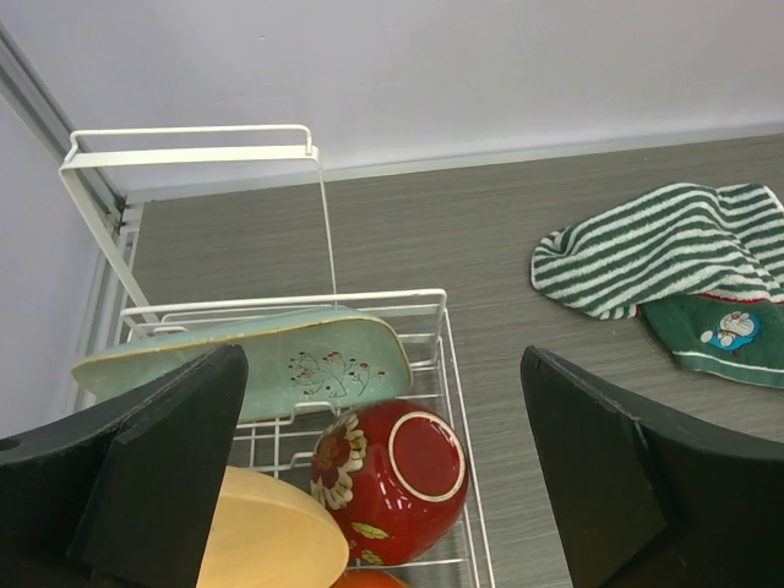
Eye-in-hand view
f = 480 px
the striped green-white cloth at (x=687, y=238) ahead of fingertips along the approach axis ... 10.4 in
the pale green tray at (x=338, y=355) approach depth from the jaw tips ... 4.4 in
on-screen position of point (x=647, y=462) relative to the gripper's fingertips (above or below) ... below
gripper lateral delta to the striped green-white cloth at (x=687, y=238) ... right: 11.8 in
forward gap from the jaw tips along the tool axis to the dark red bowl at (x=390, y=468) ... 1.1 in
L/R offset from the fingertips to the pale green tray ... left: 1.4 in
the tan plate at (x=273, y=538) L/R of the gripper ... left
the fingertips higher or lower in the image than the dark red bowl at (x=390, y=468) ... higher
